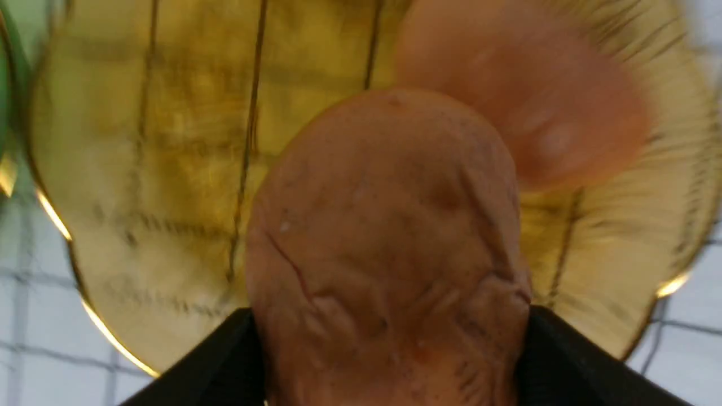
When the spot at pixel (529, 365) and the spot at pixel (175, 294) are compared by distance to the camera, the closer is the spot at pixel (529, 365).
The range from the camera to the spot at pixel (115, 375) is 25.2 cm.
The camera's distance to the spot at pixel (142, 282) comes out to 22.1 cm.
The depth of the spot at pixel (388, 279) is 10.3 cm.
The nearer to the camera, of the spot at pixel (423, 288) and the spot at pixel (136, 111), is the spot at pixel (423, 288).
